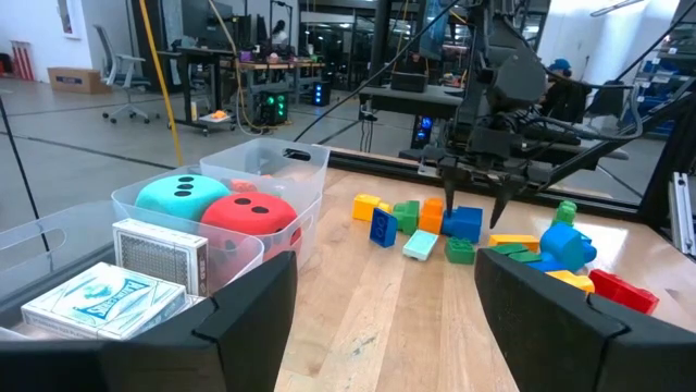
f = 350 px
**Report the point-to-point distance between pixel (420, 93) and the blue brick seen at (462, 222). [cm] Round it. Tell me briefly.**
Around 79 centimeters.

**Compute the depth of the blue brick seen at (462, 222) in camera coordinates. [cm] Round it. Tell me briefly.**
Roughly 52 centimeters from the viewpoint.

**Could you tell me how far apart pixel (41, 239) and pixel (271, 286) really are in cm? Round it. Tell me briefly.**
Straight line: 35 centimeters.

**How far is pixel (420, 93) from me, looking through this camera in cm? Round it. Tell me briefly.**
120 centimeters or so.

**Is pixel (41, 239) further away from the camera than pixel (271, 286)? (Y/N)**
Y

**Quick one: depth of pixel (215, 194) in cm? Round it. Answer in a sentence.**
It's about 39 centimeters away.

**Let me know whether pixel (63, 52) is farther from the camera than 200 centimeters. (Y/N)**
Y

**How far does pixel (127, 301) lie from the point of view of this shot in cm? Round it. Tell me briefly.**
Roughly 28 centimeters from the viewpoint.

